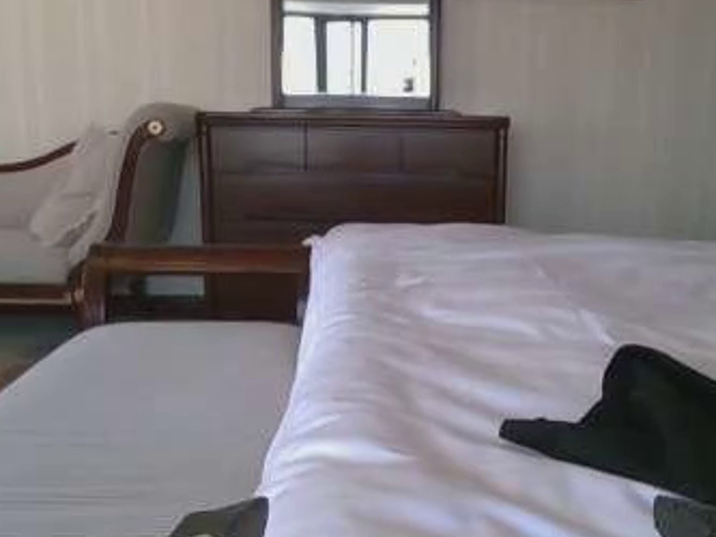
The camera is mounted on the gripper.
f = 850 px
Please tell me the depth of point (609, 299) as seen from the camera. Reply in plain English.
The image puts point (609, 299) at a depth of 3.4 ft.
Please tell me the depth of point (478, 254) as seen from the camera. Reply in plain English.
The image puts point (478, 254) at a depth of 4.5 ft.
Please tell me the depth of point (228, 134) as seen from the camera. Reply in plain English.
The image puts point (228, 134) at a depth of 10.5 ft.
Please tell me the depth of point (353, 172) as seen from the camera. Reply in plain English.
The image puts point (353, 172) at a depth of 10.6 ft.
